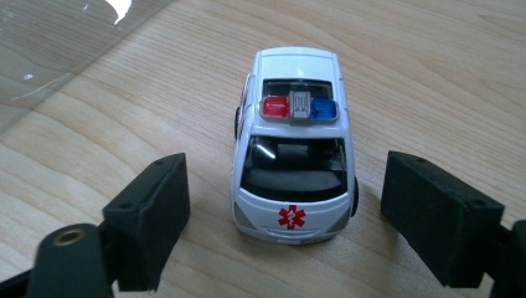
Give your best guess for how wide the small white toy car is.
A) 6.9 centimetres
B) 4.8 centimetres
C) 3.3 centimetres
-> C
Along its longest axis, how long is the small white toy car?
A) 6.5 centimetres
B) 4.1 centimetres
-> A
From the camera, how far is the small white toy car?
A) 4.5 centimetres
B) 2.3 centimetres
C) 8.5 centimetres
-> C
